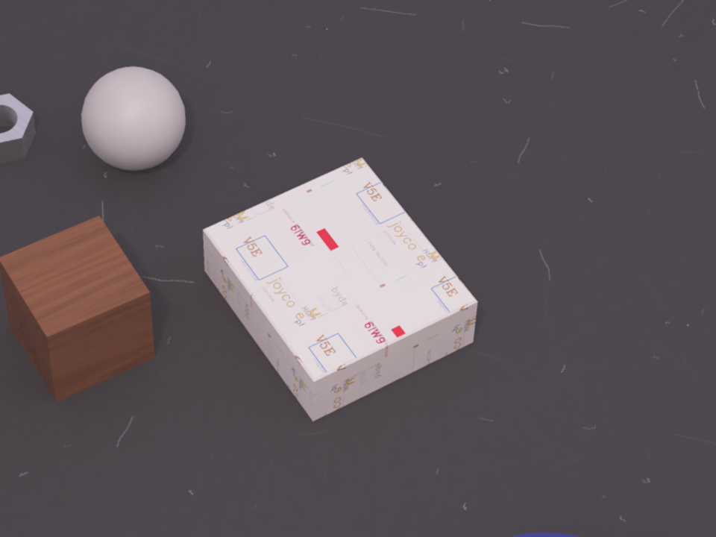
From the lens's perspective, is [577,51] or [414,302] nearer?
[414,302]

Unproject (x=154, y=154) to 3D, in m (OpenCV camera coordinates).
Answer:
(-0.083, -0.046, 0.920)

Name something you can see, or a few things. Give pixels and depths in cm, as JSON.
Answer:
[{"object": "ball", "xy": [133, 118], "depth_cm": 91.0}, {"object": "block", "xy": [77, 308], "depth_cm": 84.4}]

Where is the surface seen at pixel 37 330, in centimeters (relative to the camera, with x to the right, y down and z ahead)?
(-12.0, 2.3, 84.6)

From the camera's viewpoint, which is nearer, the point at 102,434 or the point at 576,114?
the point at 102,434

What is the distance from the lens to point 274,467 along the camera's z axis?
854 mm

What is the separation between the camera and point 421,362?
2.886 ft

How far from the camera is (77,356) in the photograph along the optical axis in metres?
0.855

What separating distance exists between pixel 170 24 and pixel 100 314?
196 mm

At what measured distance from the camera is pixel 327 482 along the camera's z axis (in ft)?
2.789

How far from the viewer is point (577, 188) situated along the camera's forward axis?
94.2 cm

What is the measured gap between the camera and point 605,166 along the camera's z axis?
950mm

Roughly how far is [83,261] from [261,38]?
17.6cm

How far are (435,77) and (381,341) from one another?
16.7 centimetres

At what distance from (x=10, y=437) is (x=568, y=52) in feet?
1.002

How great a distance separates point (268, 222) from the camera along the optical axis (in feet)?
2.921

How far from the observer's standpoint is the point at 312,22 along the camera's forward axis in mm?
997

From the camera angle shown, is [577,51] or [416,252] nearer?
[416,252]
